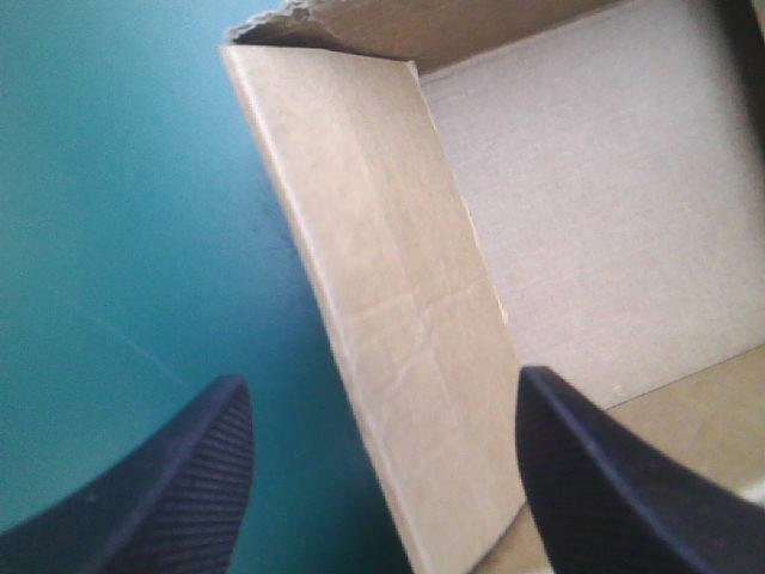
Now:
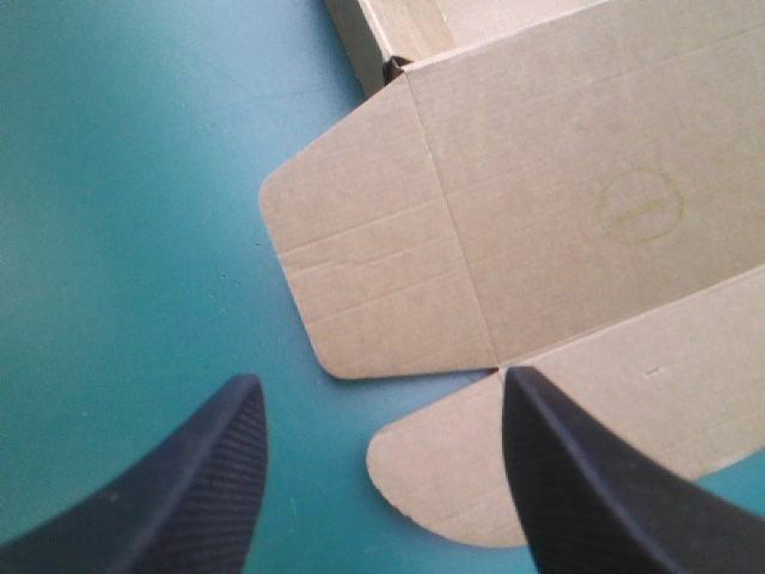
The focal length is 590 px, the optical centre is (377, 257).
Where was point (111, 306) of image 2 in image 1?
out of view
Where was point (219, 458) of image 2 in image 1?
on the gripper
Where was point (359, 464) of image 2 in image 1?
out of view
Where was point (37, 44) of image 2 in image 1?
out of view
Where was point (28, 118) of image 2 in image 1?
out of view
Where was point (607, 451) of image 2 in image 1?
on the gripper
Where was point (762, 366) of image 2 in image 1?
out of view
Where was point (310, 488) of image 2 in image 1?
out of view
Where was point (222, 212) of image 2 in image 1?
out of view
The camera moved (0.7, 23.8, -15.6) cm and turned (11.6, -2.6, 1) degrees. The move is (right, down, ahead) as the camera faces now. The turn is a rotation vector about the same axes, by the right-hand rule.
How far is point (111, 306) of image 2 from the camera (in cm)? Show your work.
Match in image 1: out of view, so can't triangulate
Depth ≈ 36.9 cm
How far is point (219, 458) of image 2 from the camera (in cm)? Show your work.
Match in image 1: it moves with the camera, so can't triangulate
Depth ≈ 9.1 cm
